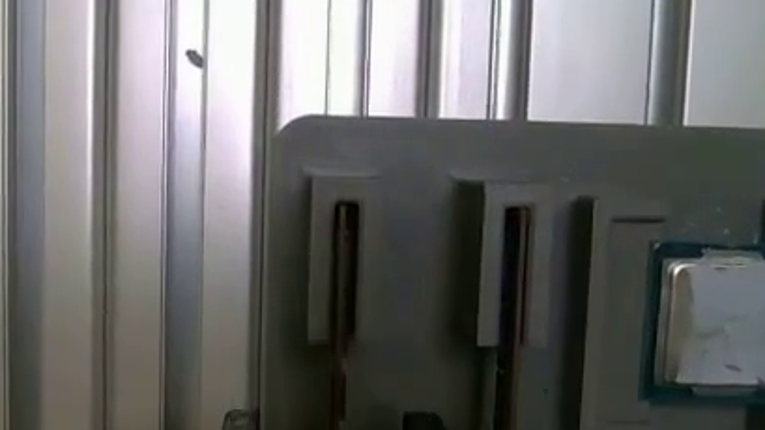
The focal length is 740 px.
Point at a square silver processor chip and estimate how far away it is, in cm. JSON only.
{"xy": [730, 303], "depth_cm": 16.5}
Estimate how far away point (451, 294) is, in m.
0.175
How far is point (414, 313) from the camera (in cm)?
17.6
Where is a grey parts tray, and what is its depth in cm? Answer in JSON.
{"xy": [597, 195], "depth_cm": 17.2}
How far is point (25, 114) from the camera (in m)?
0.182
